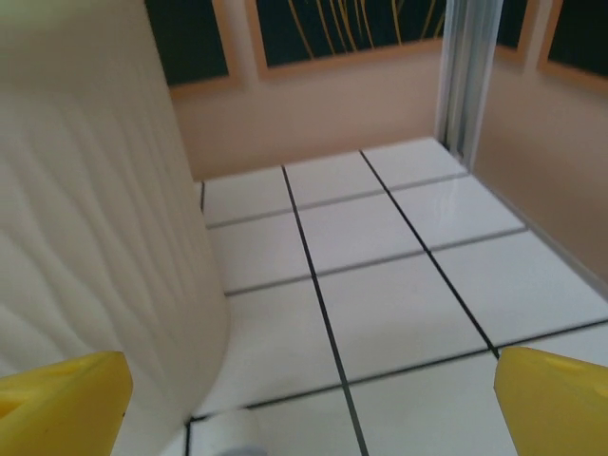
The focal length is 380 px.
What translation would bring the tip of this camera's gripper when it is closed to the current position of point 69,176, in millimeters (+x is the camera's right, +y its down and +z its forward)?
(-80, -53, 31)

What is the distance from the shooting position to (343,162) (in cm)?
45.7

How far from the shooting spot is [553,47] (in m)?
0.335

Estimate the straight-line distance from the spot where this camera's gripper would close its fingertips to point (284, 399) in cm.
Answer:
16.0

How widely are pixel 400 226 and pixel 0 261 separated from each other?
0.303m

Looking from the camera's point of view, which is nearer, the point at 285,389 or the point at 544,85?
the point at 285,389

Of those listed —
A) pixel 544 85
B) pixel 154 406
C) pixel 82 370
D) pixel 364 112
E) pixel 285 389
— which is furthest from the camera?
pixel 364 112

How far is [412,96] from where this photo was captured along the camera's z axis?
1.522 feet

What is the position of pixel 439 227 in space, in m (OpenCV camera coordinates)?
(0.125, -0.004, 0.346)

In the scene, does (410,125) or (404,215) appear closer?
(404,215)

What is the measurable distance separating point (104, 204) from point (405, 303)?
0.218 meters

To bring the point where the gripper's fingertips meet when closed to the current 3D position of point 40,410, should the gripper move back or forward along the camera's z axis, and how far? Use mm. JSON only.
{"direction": "back", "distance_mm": 29}

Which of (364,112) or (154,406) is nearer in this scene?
(154,406)

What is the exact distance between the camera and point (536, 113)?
0.366 meters

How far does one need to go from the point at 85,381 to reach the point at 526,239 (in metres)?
0.339

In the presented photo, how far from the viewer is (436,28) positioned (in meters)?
0.424

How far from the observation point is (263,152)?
1.565 ft

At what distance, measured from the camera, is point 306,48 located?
1.353 feet

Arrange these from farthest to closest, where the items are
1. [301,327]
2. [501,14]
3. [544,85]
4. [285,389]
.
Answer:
1. [501,14]
2. [544,85]
3. [301,327]
4. [285,389]

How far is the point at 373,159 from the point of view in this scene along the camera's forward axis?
45.7 centimetres

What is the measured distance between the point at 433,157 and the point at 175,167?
344mm

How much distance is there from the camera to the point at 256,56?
40.7 cm

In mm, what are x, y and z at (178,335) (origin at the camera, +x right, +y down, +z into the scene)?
(-67, 55, 199)

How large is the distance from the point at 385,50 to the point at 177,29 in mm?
227

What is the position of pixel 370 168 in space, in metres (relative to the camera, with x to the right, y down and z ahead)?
(0.079, -0.074, 0.441)

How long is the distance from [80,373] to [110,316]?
0.083 meters

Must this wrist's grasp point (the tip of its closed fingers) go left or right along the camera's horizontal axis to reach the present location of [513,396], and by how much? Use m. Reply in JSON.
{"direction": "right", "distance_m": 0.046}
